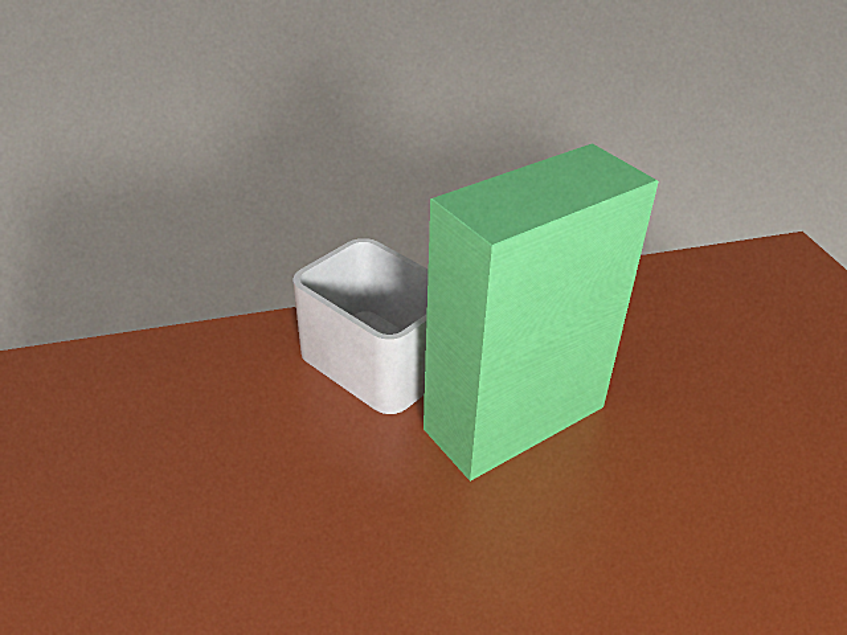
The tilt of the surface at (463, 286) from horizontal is 90 deg.
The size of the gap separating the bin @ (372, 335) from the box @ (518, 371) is 28 millimetres.
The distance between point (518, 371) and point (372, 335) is 125 millimetres.
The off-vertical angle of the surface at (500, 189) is 90 deg.
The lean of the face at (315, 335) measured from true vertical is 0 deg.
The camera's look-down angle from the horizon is 40 deg.
